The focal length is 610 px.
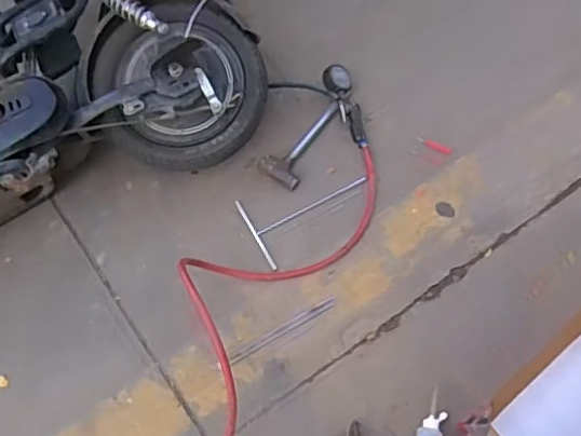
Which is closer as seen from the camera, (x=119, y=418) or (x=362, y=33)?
(x=119, y=418)

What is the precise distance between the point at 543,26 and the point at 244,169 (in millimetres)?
838

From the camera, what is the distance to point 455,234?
1354 mm

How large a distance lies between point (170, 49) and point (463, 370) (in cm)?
87.3

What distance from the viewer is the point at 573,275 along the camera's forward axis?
1345mm

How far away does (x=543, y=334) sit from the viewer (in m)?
1.28

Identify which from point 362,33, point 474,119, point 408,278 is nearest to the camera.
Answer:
point 408,278

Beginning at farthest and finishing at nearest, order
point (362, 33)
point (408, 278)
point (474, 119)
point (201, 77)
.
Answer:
point (362, 33) → point (474, 119) → point (408, 278) → point (201, 77)

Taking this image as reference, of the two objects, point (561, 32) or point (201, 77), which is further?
point (561, 32)

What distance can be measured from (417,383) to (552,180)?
0.58m

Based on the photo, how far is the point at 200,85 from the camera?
3.956 ft

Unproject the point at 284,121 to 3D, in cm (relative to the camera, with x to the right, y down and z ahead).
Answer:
(-1.4, -22.0, 139.8)

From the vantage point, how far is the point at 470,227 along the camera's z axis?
1366 millimetres

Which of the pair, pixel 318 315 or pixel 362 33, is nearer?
pixel 318 315

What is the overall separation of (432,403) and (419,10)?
101.3cm

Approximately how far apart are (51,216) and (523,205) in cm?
105.7

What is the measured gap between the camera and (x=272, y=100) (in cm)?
141.2

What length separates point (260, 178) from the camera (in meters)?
1.37

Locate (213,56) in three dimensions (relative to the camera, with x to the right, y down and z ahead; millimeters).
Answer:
(-156, -327, 1242)

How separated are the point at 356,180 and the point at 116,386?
2.200 feet

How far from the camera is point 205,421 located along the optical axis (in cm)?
120.2

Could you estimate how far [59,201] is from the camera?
53.78 inches

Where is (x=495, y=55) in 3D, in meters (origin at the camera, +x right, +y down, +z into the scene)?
(0.518, -0.411, 1.552)
